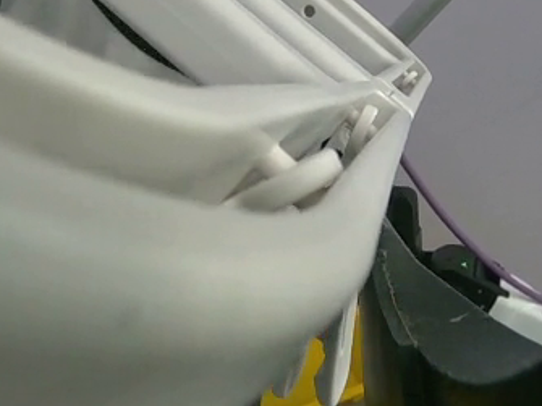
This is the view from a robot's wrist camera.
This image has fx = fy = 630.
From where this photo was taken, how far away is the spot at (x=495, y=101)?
958 millimeters
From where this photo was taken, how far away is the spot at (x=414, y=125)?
1043 millimeters
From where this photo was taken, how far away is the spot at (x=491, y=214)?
957 millimeters
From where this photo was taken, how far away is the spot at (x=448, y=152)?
1003 millimeters
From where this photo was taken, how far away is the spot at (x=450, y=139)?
1002 millimeters
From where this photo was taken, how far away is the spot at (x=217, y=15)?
191 millimeters
